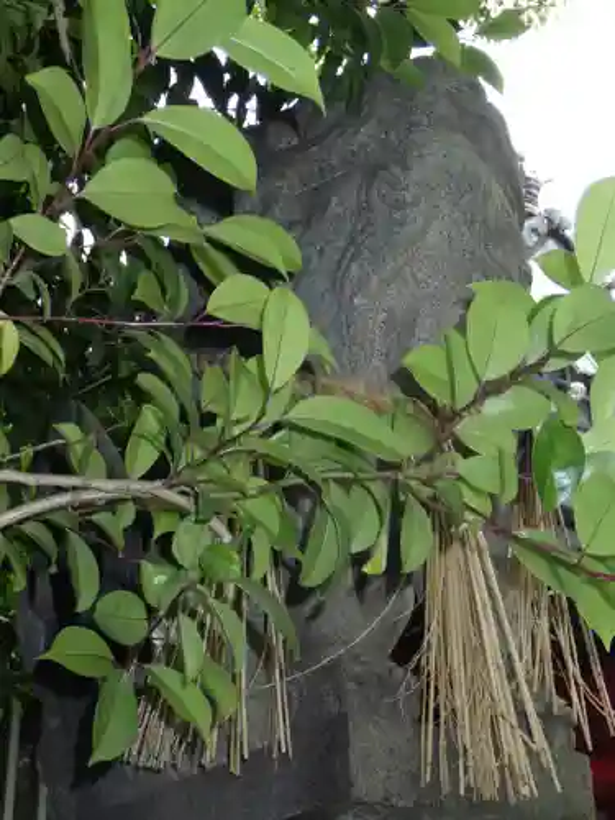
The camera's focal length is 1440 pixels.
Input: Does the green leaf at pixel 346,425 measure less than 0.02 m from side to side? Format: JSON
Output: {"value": false}
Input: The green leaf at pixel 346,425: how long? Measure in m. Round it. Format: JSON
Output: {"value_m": 0.09}
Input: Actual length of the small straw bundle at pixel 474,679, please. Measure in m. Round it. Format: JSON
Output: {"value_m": 0.25}
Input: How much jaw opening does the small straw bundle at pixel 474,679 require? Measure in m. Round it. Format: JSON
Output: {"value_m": 0.09}
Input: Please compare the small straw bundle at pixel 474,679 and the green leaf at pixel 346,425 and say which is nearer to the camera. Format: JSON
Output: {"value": "green leaf"}
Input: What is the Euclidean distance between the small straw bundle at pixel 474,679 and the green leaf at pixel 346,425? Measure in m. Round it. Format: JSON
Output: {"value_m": 0.32}
